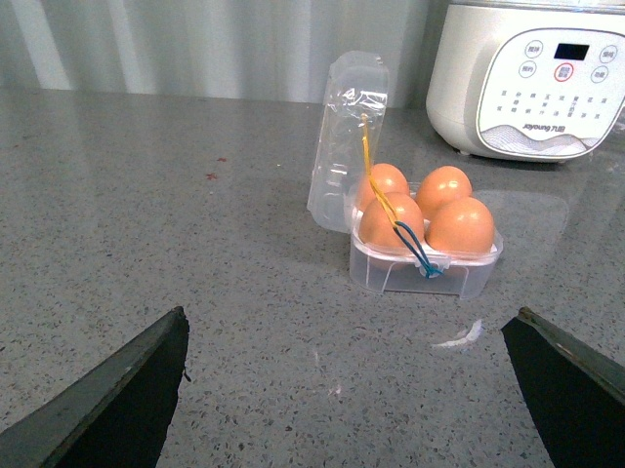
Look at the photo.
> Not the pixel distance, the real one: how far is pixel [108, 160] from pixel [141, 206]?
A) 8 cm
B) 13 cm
B) 13 cm
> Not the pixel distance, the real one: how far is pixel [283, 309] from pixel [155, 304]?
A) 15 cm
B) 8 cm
B) 8 cm
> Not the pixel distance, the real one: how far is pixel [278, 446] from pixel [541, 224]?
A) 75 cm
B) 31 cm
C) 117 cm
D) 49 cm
B) 31 cm
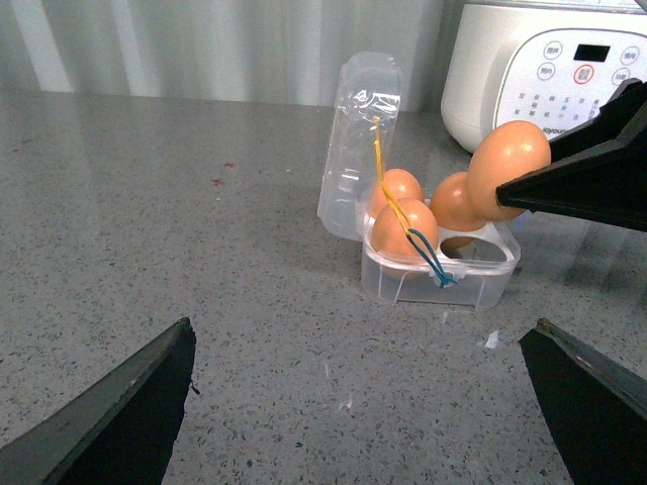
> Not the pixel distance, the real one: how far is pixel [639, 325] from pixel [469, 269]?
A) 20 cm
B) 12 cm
B) 12 cm
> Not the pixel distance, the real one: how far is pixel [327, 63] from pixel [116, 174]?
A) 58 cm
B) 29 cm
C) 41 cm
C) 41 cm
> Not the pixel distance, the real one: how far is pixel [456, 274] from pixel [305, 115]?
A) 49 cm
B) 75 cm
A) 49 cm
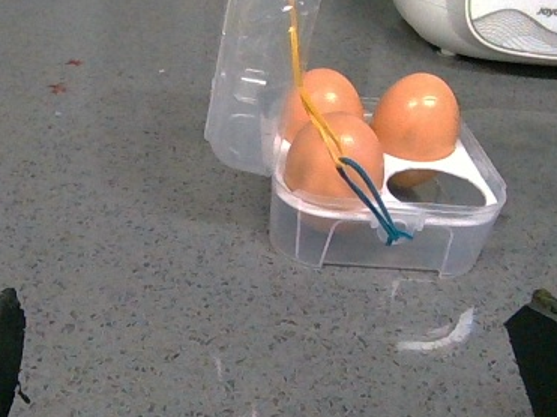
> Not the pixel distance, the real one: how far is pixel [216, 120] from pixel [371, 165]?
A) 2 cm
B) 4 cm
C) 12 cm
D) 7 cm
D) 7 cm
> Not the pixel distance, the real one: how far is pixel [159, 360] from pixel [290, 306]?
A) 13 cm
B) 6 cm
B) 6 cm
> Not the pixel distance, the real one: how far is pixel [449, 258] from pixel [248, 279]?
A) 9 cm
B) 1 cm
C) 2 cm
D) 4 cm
A) 9 cm
